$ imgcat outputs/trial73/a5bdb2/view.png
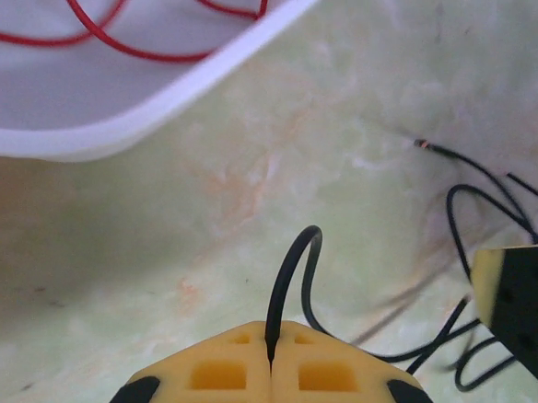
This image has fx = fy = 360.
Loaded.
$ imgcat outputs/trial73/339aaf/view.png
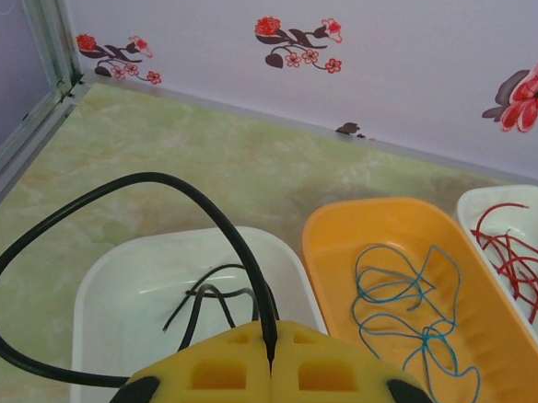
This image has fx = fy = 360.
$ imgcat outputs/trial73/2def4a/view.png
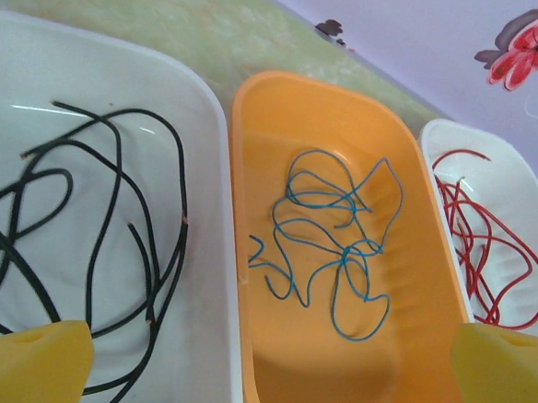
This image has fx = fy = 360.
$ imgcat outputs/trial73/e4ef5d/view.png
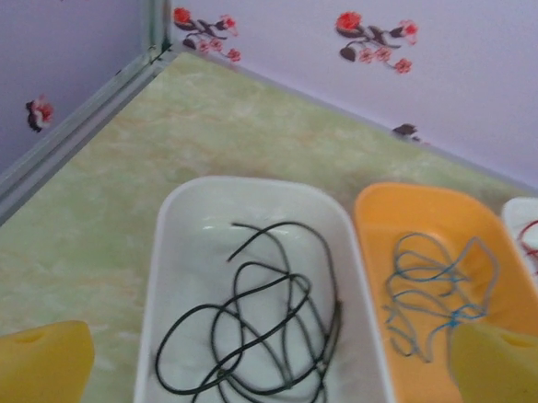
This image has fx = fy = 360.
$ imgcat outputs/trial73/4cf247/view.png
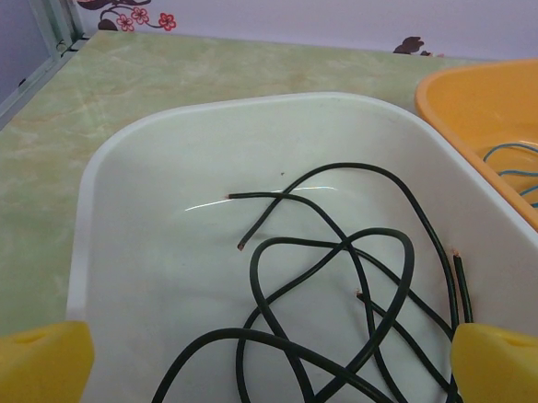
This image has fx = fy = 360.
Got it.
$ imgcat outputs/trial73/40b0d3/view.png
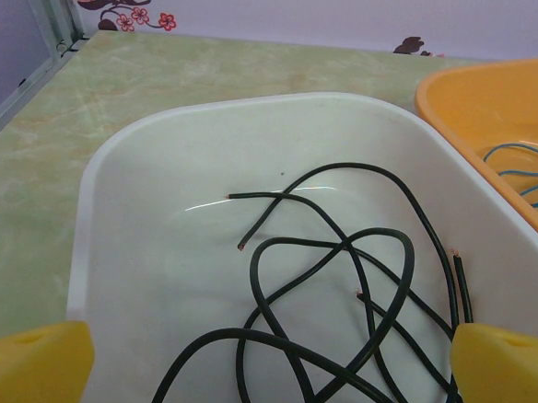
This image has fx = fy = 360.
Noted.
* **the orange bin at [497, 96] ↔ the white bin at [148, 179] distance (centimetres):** 23.4
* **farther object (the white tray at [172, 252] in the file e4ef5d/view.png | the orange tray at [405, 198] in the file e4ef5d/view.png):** orange tray
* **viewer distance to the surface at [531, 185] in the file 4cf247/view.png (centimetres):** 24.5
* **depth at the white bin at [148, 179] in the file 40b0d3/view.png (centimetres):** 17.1
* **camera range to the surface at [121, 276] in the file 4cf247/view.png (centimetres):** 14.1
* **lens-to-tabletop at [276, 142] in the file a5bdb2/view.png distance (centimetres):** 17.5
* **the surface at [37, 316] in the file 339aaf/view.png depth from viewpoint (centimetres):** 28.4
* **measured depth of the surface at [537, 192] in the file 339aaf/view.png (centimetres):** 40.1
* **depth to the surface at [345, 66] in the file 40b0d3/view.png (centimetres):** 36.0
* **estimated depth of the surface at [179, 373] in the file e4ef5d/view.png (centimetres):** 27.0
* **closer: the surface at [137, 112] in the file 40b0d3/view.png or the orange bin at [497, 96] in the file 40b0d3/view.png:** orange bin at [497, 96] in the file 40b0d3/view.png
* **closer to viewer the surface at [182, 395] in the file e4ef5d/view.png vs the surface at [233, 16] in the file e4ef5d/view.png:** surface at [182, 395] in the file e4ef5d/view.png
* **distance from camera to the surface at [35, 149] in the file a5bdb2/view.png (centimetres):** 8.3
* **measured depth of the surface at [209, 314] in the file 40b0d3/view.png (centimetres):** 17.2
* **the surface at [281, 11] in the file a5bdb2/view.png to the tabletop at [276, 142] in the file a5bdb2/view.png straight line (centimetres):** 7.2
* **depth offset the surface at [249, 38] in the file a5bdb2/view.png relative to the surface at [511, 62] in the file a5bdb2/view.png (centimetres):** -13.5
